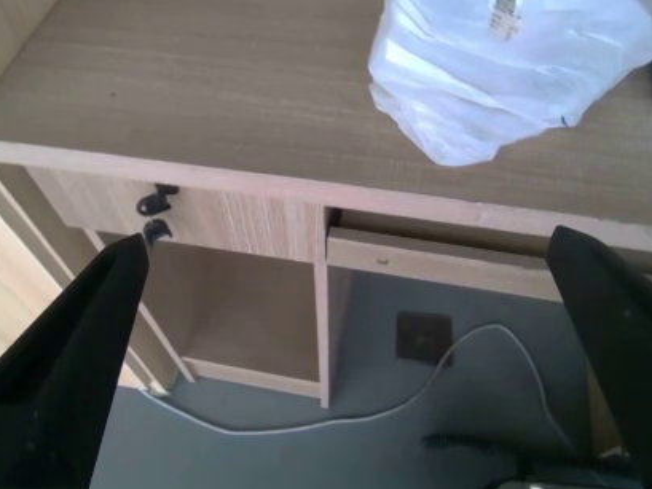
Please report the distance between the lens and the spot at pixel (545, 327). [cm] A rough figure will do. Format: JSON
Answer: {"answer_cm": 110}
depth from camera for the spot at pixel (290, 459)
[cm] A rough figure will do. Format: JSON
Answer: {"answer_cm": 95}
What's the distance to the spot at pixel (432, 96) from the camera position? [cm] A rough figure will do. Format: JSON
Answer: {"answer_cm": 38}
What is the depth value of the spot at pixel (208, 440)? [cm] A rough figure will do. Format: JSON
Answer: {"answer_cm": 97}
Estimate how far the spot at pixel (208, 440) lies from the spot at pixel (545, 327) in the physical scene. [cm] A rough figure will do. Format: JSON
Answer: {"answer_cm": 73}
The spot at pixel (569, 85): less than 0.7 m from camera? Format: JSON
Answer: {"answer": true}
